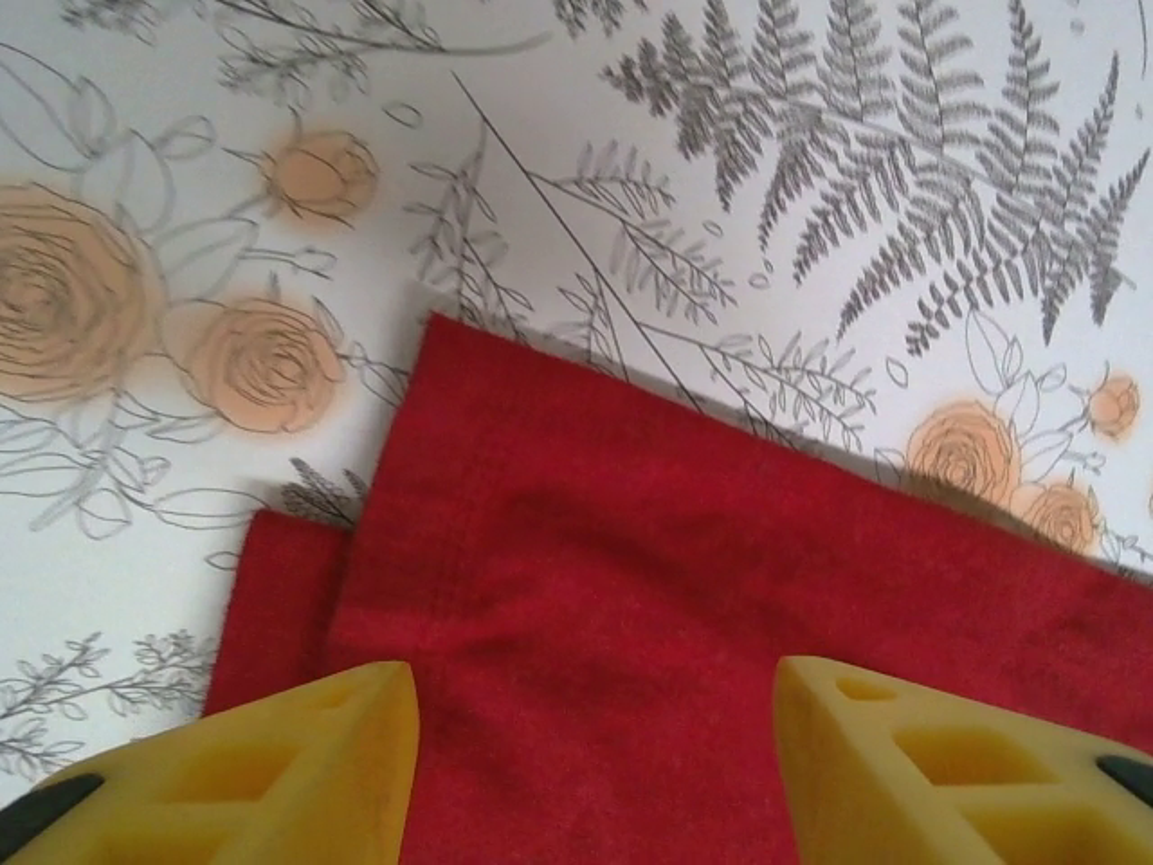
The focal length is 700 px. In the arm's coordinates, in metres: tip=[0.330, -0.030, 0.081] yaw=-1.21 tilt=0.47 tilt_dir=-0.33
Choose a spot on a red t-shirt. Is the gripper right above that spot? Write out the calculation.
Red t-shirt: at (595, 566)
Where the gripper would land: (505, 565)
Error right in the image ≈ 0.020 m
Error up in the image ≈ -0.002 m
Image right, in the arm's axes = (cos(yaw), sin(yaw)) = (cos(-1.21), sin(-1.21)) = (0.353, -0.936)
Image up, in the arm's axes = (-sin(yaw), cos(yaw)) = (0.936, 0.353)
Move = error right × image right + error up × image up = 0.020 × (0.353, -0.936) + (-0.002) × (0.936, 0.353) = (0.005, -0.019) m
New position = tip + move = (0.330, -0.030) + (0.005, -0.019) = (0.335, -0.049) m
Distance to move = √(0.005² + (-0.019)²) = 0.01965 m
Lined up (within 0.02 m)? 0.01965 < 0.02, so yes
